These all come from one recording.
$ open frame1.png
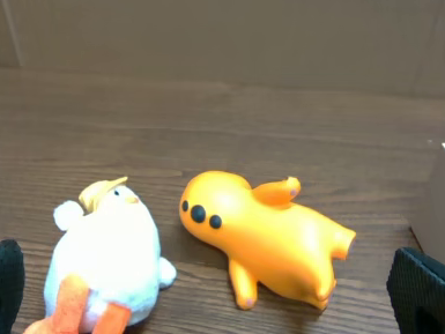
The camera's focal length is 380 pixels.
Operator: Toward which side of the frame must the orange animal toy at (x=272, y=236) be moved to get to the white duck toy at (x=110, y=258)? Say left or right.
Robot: Left
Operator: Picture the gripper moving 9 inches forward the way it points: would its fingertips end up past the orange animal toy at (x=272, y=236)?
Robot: Yes
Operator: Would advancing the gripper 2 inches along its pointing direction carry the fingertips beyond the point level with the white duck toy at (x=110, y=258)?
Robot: No
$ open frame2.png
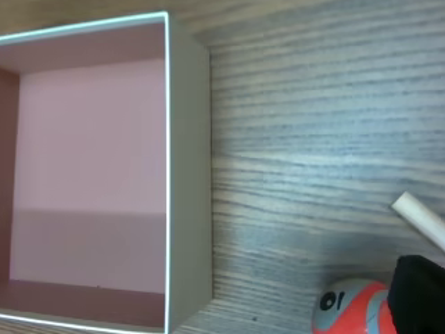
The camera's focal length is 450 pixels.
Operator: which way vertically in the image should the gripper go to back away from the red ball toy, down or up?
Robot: Up
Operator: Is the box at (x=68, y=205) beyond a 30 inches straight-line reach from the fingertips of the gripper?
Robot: No
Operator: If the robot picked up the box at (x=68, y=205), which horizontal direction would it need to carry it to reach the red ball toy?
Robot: Right
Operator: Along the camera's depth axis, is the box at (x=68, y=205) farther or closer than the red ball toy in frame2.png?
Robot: Farther
